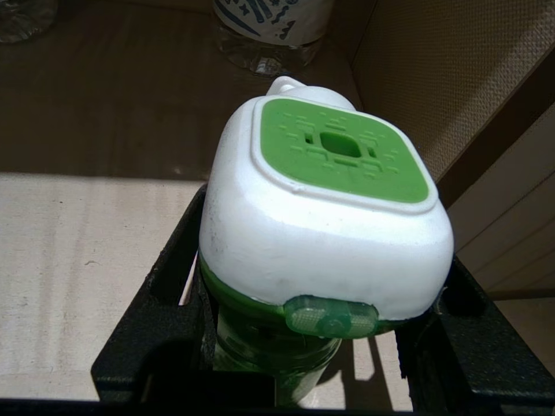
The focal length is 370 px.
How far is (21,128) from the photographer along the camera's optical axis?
7.83 inches

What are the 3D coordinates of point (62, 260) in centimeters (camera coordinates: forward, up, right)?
(17.0, -2.4, -9.9)

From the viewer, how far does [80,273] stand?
16.8 cm

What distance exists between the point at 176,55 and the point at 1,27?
10.0 centimetres

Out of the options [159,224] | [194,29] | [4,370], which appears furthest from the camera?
[194,29]

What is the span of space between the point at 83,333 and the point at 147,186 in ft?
0.260

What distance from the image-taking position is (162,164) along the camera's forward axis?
0.676 feet

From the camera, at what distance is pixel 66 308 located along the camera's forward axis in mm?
157

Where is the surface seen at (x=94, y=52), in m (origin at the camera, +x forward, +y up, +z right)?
(0.236, 0.099, -0.116)

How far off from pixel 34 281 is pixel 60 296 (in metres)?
0.014

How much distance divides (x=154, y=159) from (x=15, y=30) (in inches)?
4.81

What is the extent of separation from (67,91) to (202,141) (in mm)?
84

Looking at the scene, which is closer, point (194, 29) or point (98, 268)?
point (98, 268)

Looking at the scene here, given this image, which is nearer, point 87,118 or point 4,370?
point 4,370

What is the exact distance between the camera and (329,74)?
10.83 inches

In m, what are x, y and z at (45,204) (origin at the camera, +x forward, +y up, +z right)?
(0.184, 0.002, -0.115)

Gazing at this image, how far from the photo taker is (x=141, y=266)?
0.174m

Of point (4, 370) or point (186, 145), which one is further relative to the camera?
point (186, 145)

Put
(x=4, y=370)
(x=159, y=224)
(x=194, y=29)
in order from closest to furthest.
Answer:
(x=4, y=370) < (x=159, y=224) < (x=194, y=29)

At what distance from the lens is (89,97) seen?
0.217 metres

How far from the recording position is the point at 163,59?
0.245 metres

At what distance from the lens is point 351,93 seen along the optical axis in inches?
10.43

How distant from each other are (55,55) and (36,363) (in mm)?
181
